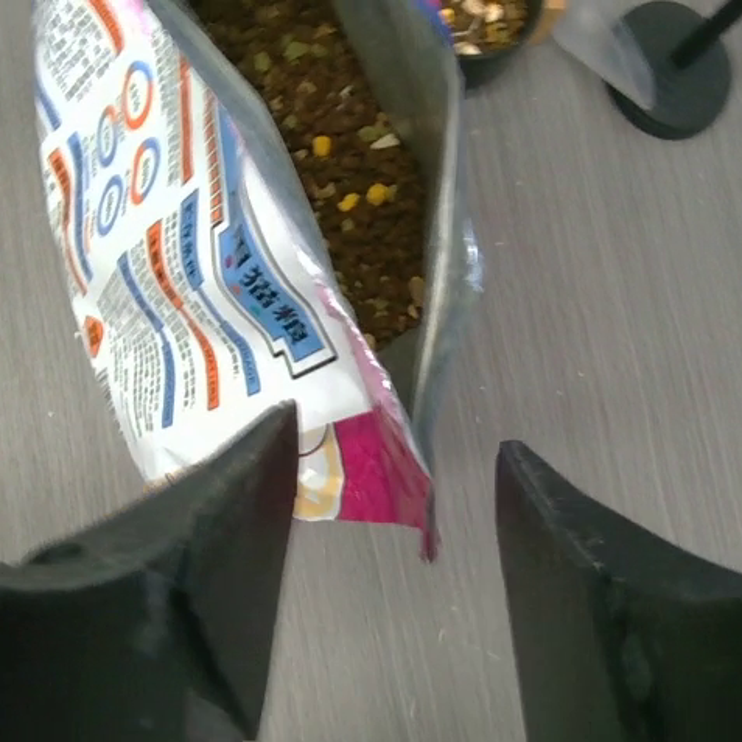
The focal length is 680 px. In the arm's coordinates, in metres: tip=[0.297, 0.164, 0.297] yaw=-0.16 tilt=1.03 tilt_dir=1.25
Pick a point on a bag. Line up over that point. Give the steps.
Bag: at (213, 318)
Going straight down, the gripper lands at: (371, 452)
Offset right in the picture ~ -0.041 m
Offset up in the picture ~ 0.043 m
Picture right, in the arm's axes = (cos(yaw), sin(yaw)) = (cos(-0.16), sin(-0.16)) = (0.987, -0.159)
Picture up, in the arm's axes = (-sin(yaw), cos(yaw)) = (0.159, 0.987)
Move = offset right * picture right + offset up * picture up = -0.041 * (0.987, -0.159) + 0.043 * (0.159, 0.987) = (-0.034, 0.049) m
New position = tip + move = (0.297, 0.164) + (-0.034, 0.049) = (0.263, 0.213) m
Distance to move = sqrt((-0.034)**2 + 0.049**2) = 0.060 m
Lined up before the move (within 0.02 m)? 0.060 >= 0.02, so no
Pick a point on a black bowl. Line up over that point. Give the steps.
Black bowl: at (484, 66)
Going straight down, the gripper lands at: (371, 452)
Offset right in the picture ~ 0.123 m
Offset up in the picture ~ 0.262 m
Picture right, in the arm's axes = (cos(yaw), sin(yaw)) = (cos(-0.16), sin(-0.16)) = (0.987, -0.159)
Picture up, in the arm's axes = (-sin(yaw), cos(yaw)) = (0.159, 0.987)
Move = offset right * picture right + offset up * picture up = 0.123 * (0.987, -0.159) + 0.262 * (0.159, 0.987) = (0.163, 0.239) m
New position = tip + move = (0.297, 0.164) + (0.163, 0.239) = (0.460, 0.403) m
Distance to move = sqrt(0.163**2 + 0.239**2) = 0.289 m
Lined up before the move (within 0.02 m)? 0.289 >= 0.02, so no
